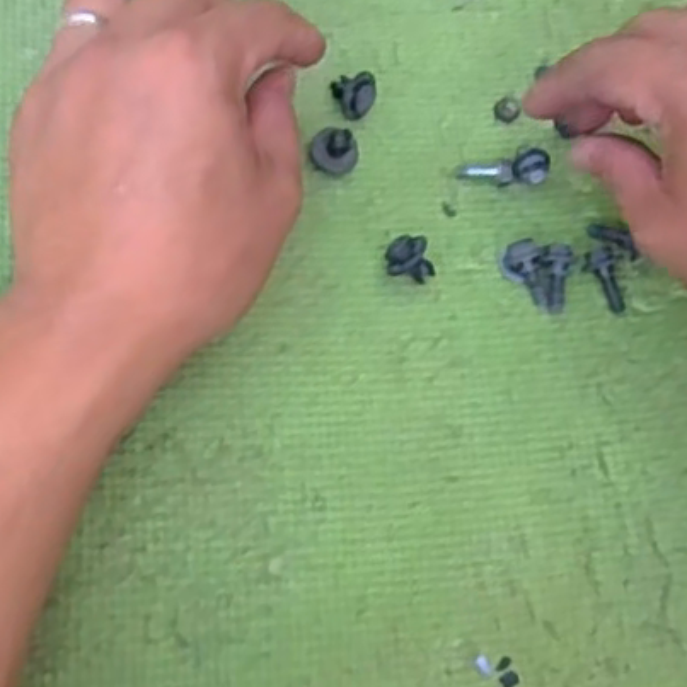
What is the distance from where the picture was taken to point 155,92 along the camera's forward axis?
298 mm

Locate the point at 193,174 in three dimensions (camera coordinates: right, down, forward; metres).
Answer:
(-0.045, -0.051, 0.304)

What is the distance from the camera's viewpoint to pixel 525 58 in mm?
445

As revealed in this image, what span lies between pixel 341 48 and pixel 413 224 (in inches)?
3.30

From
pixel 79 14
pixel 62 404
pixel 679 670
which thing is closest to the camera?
pixel 62 404

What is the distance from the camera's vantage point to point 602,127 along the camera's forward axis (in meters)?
0.390

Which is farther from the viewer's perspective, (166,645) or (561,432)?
(561,432)

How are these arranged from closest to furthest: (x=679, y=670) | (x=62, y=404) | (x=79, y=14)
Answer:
1. (x=62, y=404)
2. (x=79, y=14)
3. (x=679, y=670)

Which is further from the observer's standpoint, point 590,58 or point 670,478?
point 670,478

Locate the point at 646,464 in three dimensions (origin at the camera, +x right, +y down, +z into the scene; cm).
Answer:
(11.5, 4.6, 39.6)

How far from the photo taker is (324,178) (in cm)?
40.8

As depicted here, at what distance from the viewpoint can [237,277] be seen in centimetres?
32.1

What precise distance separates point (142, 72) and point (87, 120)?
2.4cm

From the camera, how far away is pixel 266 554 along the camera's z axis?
361 mm

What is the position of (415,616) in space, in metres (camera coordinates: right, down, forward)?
(0.025, 0.096, 0.367)

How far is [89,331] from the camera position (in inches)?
11.54

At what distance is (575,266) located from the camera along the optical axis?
41.3 centimetres

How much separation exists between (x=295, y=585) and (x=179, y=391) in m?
0.079

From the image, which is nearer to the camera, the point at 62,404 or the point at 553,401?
the point at 62,404

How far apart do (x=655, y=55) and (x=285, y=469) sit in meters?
0.188

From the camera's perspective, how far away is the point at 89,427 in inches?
11.34

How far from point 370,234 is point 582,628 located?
16.6cm

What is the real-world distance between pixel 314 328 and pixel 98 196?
4.35 inches
